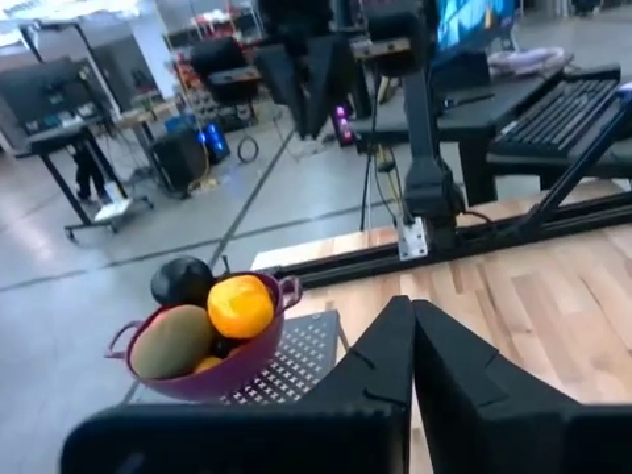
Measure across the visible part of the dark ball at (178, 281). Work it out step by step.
True size ≈ 5.7 cm
Edge pixels: (150, 281), (213, 281)
Size in pixels = 213 - 150 = 63 px
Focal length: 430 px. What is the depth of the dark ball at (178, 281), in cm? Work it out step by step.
Depth = focal length × true size / size in pixels = 430 × 5.7 / 63 = 38.9 cm
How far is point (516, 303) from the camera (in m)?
0.613
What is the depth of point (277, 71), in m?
0.328
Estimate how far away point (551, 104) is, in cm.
102.6
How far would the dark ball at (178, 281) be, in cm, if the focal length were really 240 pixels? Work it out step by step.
Depth = focal length × true size / size in pixels = 240 × 5.7 / 63 = 21.7 cm
